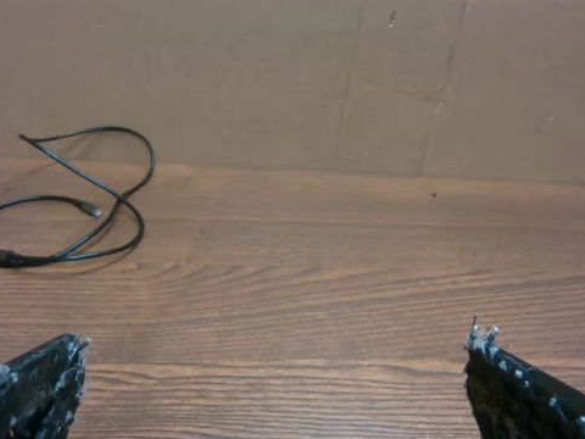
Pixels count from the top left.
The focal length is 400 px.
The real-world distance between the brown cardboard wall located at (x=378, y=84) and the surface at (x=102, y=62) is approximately 38.6 centimeters.
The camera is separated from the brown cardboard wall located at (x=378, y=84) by 58.1 centimeters.
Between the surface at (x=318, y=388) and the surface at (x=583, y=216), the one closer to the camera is the surface at (x=318, y=388).
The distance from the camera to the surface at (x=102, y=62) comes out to 52.7 centimeters.
